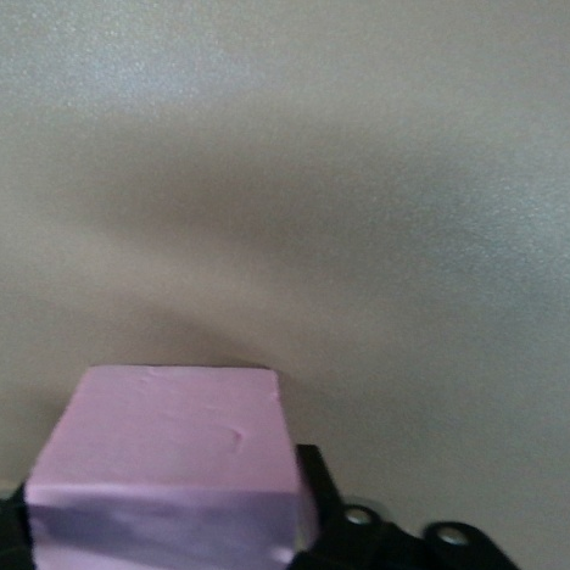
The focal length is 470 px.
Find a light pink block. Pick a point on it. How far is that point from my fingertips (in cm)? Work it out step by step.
Where the fingertips would meet: pixel (186, 476), depth: about 16.4 cm
Light pink block: pixel (165, 480), depth: about 11.0 cm
Ahead = object depth - fingertip depth = 11.0 - 16.4 = -5.4 cm
Right of the fingertips: about -0.1 cm
Down from the fingertips: about -2.0 cm
Total distance = sqrt(ahead^2 + right^2 + down^2) = sqrt((-5.4)^2 + (-0.1)^2 + (-2.0)^2) = 5.8 cm
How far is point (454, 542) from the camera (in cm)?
9.9
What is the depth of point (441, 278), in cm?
14.8
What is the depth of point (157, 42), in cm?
12.6
